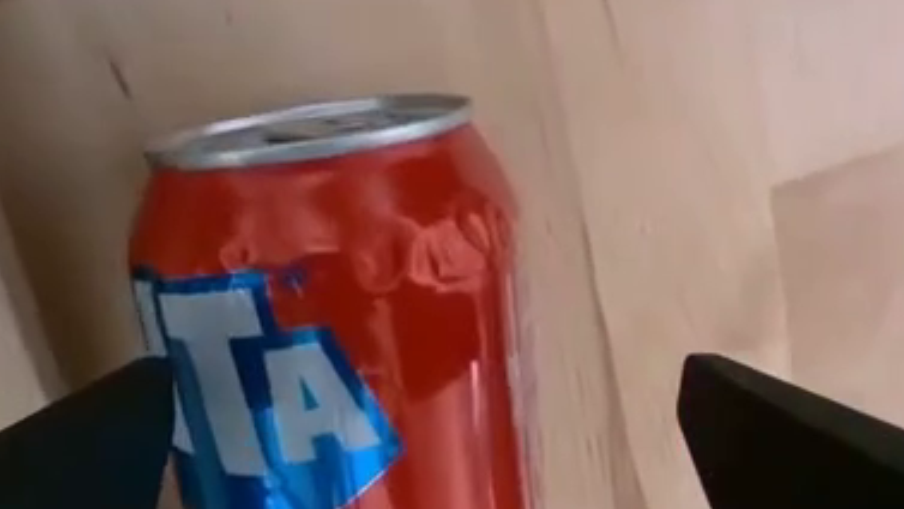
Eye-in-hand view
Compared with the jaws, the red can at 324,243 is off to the left.
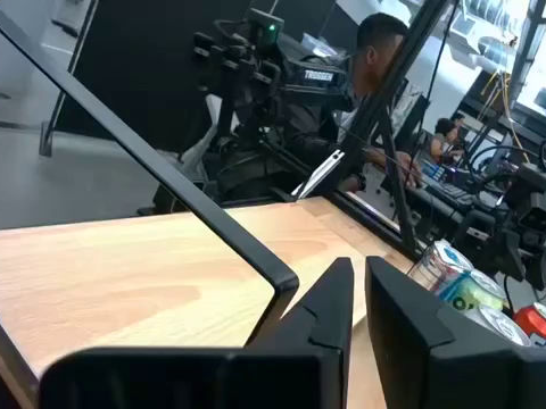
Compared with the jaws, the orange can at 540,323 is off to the right.
